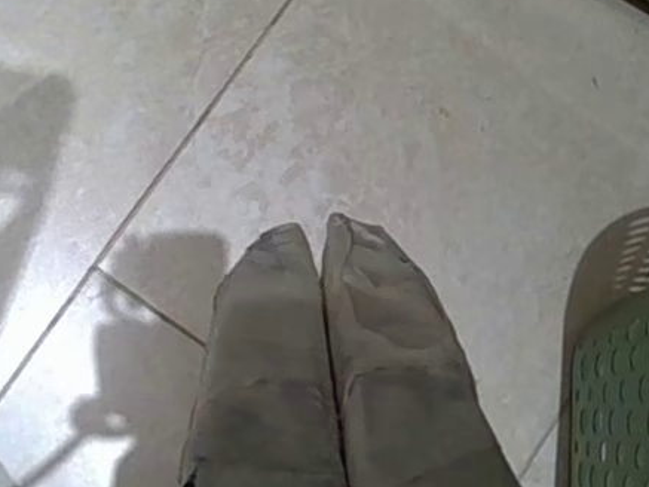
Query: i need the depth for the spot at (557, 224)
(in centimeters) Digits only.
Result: 73
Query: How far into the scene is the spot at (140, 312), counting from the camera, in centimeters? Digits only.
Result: 67
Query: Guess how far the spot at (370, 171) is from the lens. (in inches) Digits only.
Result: 28
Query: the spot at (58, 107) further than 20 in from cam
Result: yes
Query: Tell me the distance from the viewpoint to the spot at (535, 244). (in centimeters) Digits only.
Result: 72
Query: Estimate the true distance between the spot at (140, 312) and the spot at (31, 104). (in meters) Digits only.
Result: 0.17
